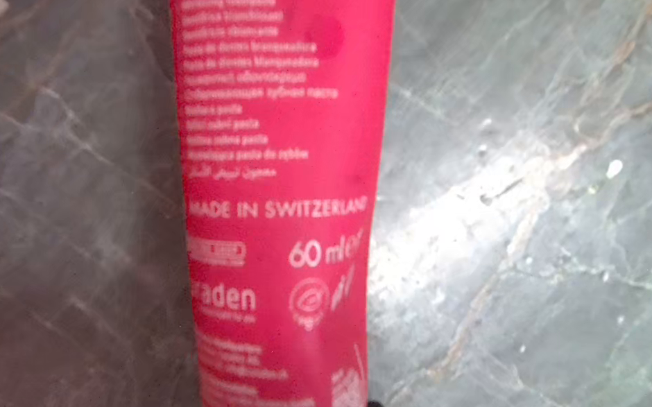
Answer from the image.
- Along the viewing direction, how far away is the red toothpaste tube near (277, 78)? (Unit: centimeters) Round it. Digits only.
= 7
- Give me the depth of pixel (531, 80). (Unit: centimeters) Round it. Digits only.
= 10
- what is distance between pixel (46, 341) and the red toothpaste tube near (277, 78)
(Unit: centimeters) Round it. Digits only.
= 8
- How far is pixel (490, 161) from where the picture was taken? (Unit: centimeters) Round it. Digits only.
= 11
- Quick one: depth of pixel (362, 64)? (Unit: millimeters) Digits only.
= 75
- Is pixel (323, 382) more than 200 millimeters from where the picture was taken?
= no
